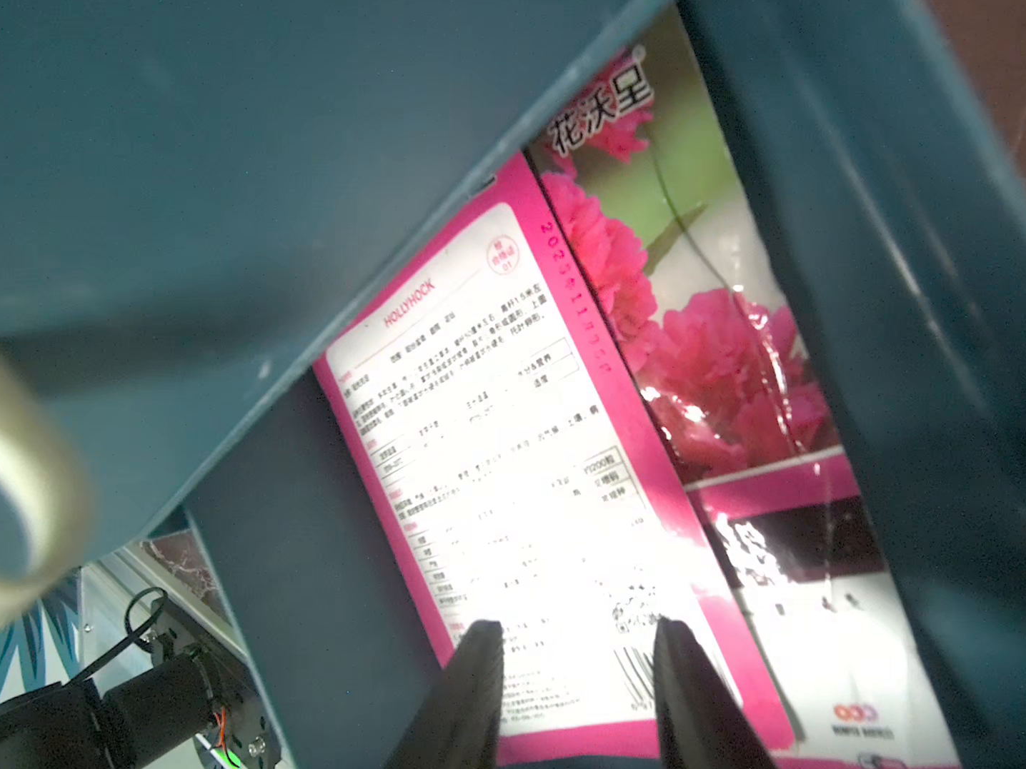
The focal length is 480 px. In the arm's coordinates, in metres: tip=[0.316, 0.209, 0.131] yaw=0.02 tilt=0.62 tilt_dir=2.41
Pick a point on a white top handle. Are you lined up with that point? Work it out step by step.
White top handle: at (3, 407)
Spot straight below the gripper: (642, 567)
Offset right in the image ≈ -0.026 m
Offset up in the image ≈ 0.050 m
Image right, in the arm's axes = (cos(yaw), sin(yaw)) = (cos(0.02), sin(0.02)) = (1.000, 0.020)
Image up, in the arm's axes = (-sin(yaw), cos(yaw)) = (-0.020, 1.000)
Move = offset right · image right + offset up · image up = -0.026 · (1.000, 0.020) + 0.050 · (-0.020, 1.000) = (-0.027, 0.049) m
Target = tip + move = (0.316, 0.209) + (-0.027, 0.049) = (0.289, 0.258) m
Length of the move = √((-0.027)² + 0.049²) = 0.056 m
Lined up (within 0.02 m)? 0.056 ≥ 0.02, so no
